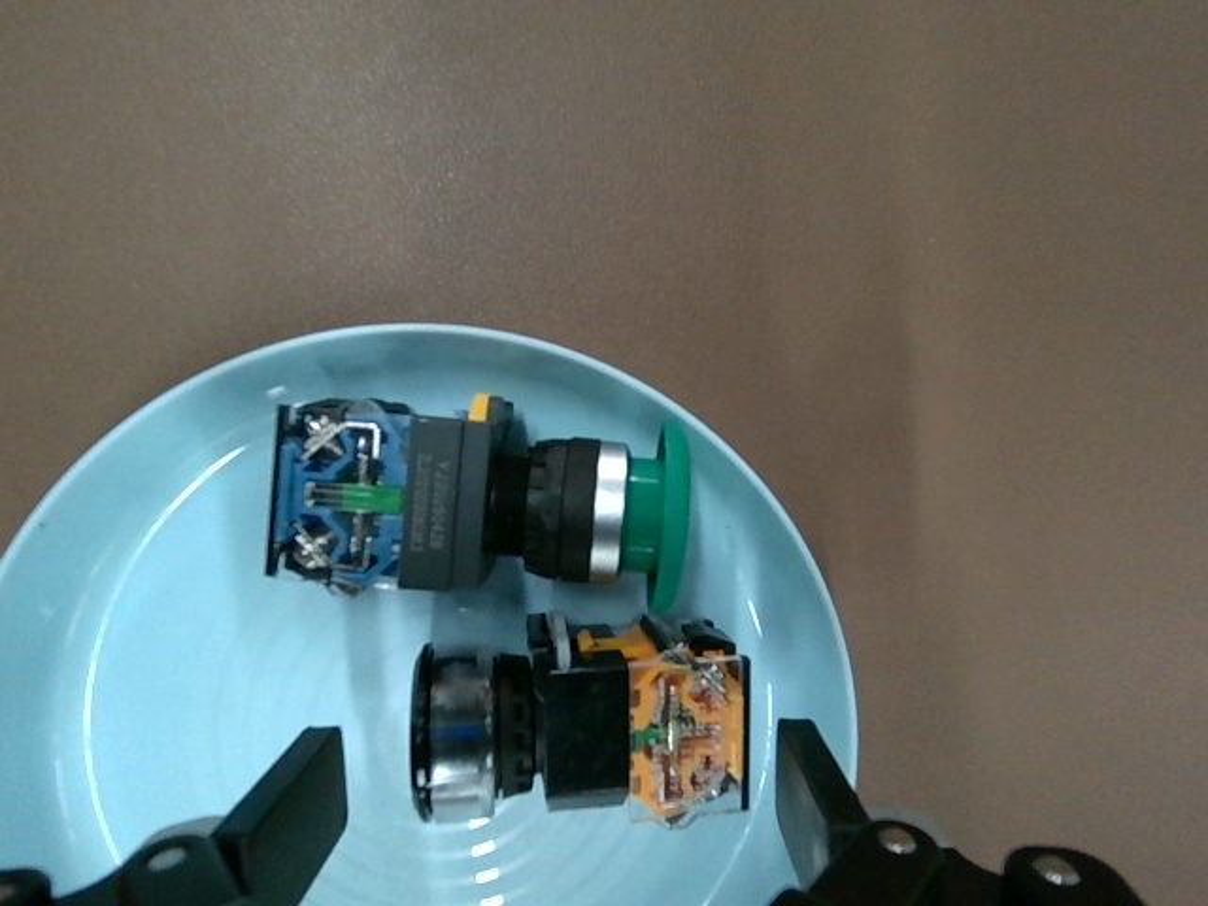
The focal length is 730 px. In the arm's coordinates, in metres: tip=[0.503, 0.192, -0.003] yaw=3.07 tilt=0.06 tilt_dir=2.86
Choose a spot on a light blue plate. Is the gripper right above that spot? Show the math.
Light blue plate: pixel (114, 644)
Where the gripper would land: (563, 737)
Error right in the image ~ -0.098 m
Error up in the image ~ 0.024 m
Image right, in the arm's axes = (cos(yaw), sin(yaw)) = (cos(3.07), sin(3.07)) = (-0.997, 0.072)
Image up, in the arm's axes = (-sin(yaw), cos(yaw)) = (-0.072, -0.997)
Move = error right * image right + error up * image up = -0.098 * (-0.997, 0.072) + 0.024 * (-0.072, -0.997) = (0.096, -0.031) m
Target = tip + move = (0.503, 0.192) + (0.096, -0.031) = (0.599, 0.161) m
Length of the move = sqrt(0.096**2 + (-0.031)**2) = 0.101 m
Lined up (within 0.02 m)? 0.101 >= 0.02, so no
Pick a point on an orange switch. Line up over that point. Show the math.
Orange switch: pixel (595, 738)
Where the gripper would land: (563, 737)
Error right in the image ~ 0.006 m
Error up in the image ~ 0.010 m
Image right, in the arm's axes = (cos(yaw), sin(yaw)) = (cos(3.07), sin(3.07)) = (-0.997, 0.072)
Image up, in the arm's axes = (-sin(yaw), cos(yaw)) = (-0.072, -0.997)
Move = error right * image right + error up * image up = 0.006 * (-0.997, 0.072) + 0.010 * (-0.072, -0.997) = (-0.007, -0.010) m
Target = tip + move = (0.503, 0.192) + (-0.007, -0.010) = (0.496, 0.182) m
Length of the move = sqrt((-0.007)**2 + (-0.010)**2) = 0.012 m
Lined up before moving (within 0.02 m)? 0.012 < 0.02, so yes
